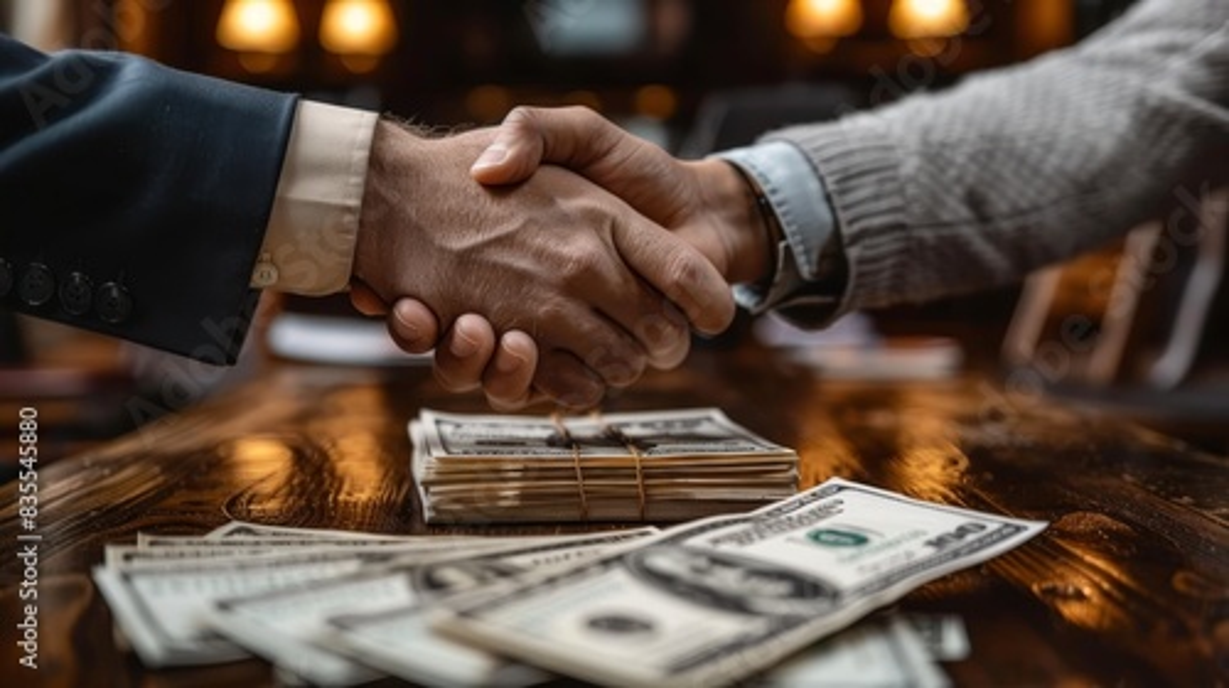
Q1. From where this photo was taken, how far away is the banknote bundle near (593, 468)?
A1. Maybe 71.3 centimetres.

